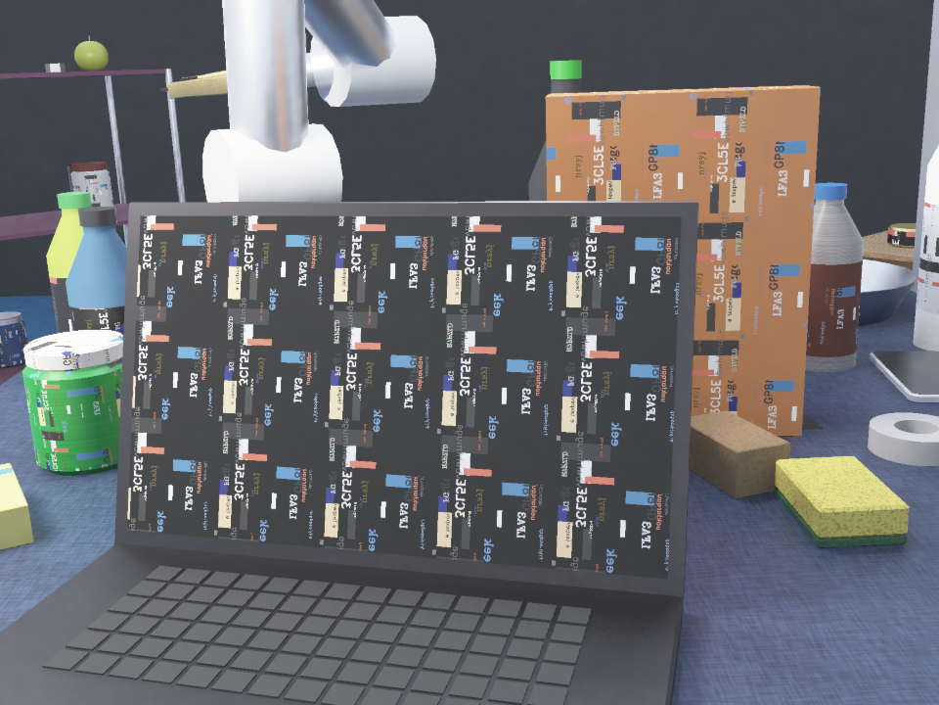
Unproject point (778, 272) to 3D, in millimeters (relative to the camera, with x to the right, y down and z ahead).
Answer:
(240, -62, 803)

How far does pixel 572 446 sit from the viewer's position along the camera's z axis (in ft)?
1.923

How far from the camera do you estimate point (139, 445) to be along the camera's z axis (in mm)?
657

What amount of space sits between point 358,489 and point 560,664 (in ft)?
0.565

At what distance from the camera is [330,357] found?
0.625m

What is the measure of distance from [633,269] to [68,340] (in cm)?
47.7

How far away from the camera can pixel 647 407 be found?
0.576 metres

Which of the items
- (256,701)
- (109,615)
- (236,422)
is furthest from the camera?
(236,422)

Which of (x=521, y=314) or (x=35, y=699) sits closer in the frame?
(x=35, y=699)

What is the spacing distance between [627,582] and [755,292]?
0.321 meters

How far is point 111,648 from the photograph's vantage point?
1.758ft

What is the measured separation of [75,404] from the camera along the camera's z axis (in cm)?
78.9

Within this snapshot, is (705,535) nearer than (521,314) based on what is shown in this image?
No

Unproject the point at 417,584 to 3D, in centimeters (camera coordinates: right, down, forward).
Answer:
(-3.0, 13.3, 59.4)

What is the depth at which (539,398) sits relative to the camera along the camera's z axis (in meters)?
0.592

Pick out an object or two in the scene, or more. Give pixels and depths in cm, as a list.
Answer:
- laptop (388,461): 61.4 cm
- box (735,453): 71.5 cm

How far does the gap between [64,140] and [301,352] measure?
13.865ft

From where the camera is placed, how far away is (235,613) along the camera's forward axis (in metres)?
0.567
